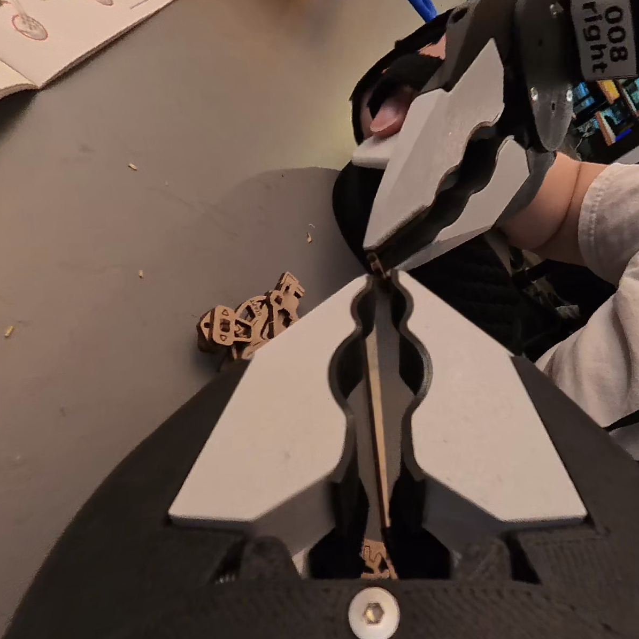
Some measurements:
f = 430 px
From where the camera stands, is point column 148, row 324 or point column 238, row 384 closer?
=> Point column 238, row 384
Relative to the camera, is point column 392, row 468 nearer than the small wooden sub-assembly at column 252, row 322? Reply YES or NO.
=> NO
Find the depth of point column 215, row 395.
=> 91 mm
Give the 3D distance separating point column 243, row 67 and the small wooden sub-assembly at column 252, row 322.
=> 164 mm
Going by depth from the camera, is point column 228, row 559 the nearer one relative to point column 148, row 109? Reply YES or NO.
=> YES
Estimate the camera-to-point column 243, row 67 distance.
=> 251 mm
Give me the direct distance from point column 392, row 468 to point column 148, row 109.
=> 193 mm
